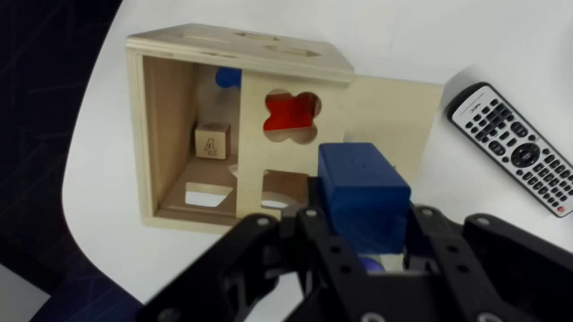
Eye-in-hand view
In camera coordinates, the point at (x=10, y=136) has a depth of 1182 millimetres.
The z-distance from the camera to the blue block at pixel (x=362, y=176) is 137 millimetres.
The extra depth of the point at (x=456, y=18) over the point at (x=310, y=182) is 156 millimetres.
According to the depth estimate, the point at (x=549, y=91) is 343 millimetres from the camera.
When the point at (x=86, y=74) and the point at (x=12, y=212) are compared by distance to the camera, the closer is the point at (x=86, y=74).
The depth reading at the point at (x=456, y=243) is 100 millimetres.
